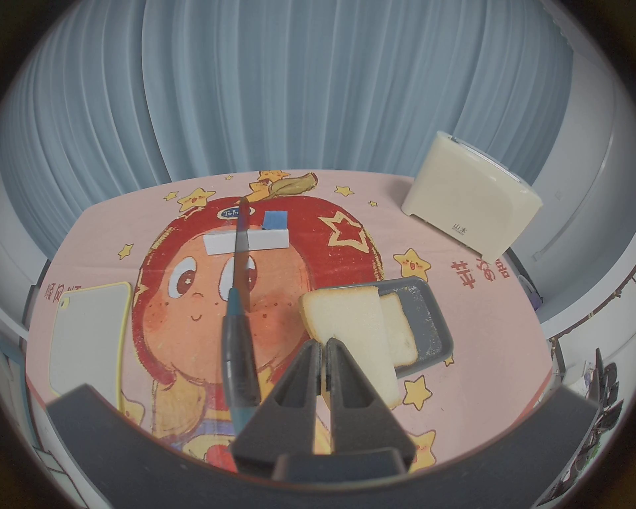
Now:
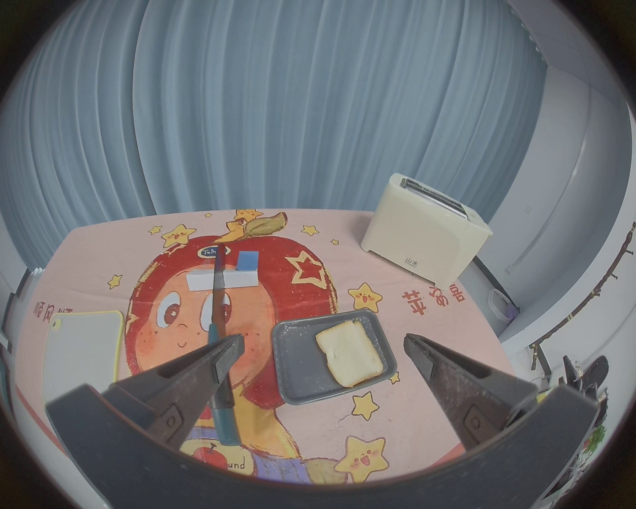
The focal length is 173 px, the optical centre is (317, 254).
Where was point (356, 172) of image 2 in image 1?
[384, 140]
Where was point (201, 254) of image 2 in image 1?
[221, 215]
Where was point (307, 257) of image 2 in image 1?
[344, 218]
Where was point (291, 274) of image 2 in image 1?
[326, 236]
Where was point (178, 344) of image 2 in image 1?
[191, 317]
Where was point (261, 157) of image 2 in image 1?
[282, 123]
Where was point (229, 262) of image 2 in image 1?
[253, 222]
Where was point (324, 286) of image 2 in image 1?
[366, 250]
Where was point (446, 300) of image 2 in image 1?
[493, 275]
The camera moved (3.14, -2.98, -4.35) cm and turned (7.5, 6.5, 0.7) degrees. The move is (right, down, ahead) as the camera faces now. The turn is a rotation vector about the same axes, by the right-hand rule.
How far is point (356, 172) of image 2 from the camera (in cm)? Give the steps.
Same point in image 1: (384, 140)
Lens distortion: too large to triangulate
Estimated depth ≈ 96.4 cm
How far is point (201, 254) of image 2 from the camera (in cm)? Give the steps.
Same point in image 1: (221, 215)
Lens distortion: too large to triangulate
Estimated depth ≈ 30.2 cm
